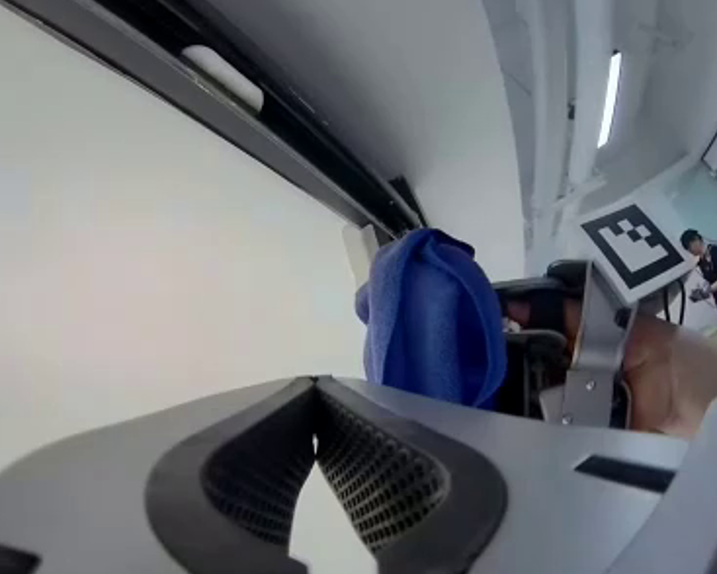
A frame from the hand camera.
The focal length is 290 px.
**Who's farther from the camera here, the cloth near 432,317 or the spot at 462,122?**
the spot at 462,122

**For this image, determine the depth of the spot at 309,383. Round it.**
about 10 cm

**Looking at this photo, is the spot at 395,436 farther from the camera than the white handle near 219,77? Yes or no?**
no

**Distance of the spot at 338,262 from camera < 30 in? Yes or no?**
yes

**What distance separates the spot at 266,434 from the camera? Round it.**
about 8 cm

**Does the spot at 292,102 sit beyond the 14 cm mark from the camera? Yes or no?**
yes

